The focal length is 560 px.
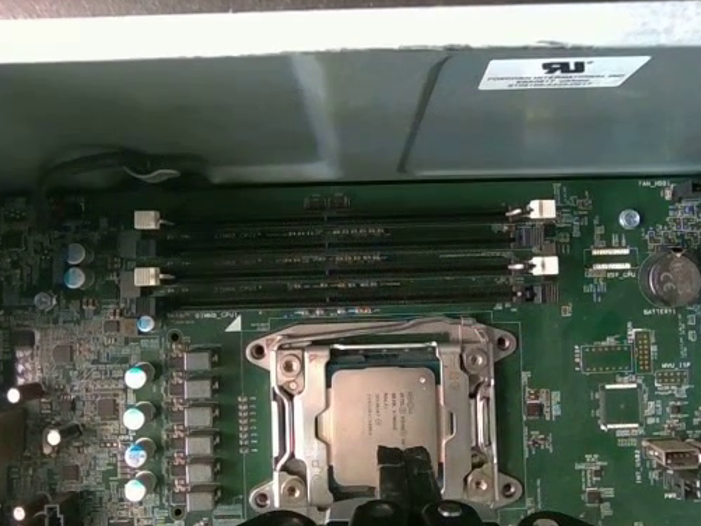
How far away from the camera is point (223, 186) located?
0.712 feet

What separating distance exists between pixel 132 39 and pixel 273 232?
0.15 metres

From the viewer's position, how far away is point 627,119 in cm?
14.0

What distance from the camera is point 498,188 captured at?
21.3 cm

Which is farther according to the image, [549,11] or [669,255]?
[669,255]

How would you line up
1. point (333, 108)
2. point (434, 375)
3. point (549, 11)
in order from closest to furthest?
point (549, 11) < point (333, 108) < point (434, 375)

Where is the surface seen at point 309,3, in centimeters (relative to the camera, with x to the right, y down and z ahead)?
(-0.5, -3.2, 6.7)

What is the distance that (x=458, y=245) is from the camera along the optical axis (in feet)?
0.69

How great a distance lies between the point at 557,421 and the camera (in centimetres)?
21.1

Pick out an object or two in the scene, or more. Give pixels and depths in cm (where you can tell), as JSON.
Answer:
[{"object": "cpu cover", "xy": [293, 416], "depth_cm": 20.8}, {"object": "coin battery", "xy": [670, 277], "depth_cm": 20.6}, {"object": "thin wire lever", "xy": [385, 326]}]

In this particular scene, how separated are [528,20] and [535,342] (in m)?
0.17

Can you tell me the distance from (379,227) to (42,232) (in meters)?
0.13

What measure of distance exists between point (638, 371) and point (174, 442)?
0.594 ft

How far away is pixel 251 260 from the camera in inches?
8.42

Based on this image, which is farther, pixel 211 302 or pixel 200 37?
pixel 211 302

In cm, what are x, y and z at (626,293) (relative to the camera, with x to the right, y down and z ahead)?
(10.8, 1.2, 21.2)

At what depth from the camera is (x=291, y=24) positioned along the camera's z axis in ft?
0.22

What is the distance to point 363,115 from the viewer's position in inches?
5.27
